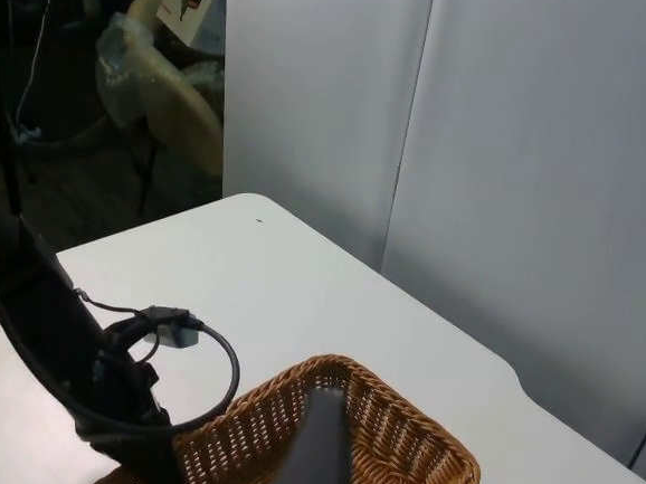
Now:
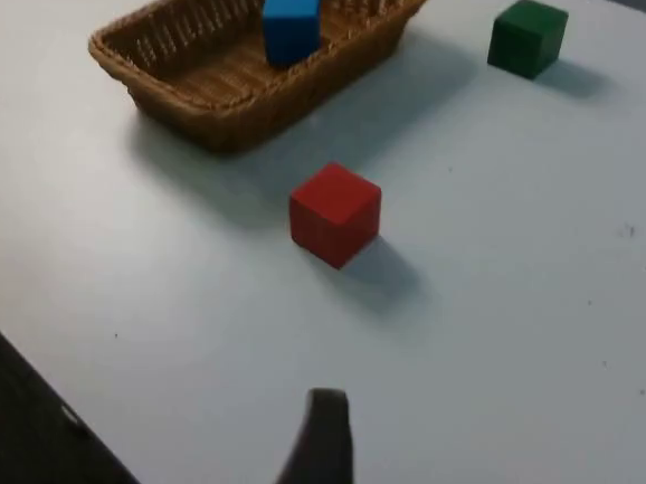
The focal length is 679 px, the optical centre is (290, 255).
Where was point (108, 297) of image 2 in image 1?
out of view
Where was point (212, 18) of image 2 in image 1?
[231, 456]
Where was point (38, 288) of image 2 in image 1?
out of view
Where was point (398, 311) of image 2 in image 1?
out of view
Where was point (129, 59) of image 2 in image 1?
out of view
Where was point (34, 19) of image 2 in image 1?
[36, 392]
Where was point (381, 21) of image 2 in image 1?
out of view
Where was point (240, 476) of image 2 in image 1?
out of view
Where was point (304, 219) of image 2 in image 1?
out of view
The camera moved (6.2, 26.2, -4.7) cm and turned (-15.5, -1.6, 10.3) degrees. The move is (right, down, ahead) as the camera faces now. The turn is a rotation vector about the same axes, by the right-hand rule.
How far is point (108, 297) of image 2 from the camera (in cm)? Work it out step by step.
Same point in image 1: out of view, so can't triangulate
Estimated depth ≈ 51.2 cm
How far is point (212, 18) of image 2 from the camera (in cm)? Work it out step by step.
Same point in image 1: (231, 456)
Lens distortion: small
Without the rotation = (231, 456) rotated by (15.5, 1.6, -10.3) degrees = (271, 273)
Disparity in y = 273 − 18 = 255 px
Pixels from centre = 273 − 255 = 18 px
Depth = (focal length × move down − pixels from centre × move ahead) / disparity = (679 × 26.2 − 18 × (-4.7)) / 255 = (17789.8 − (-84.6)) / 255 = 17874.4 / 255 = 70.1 cm
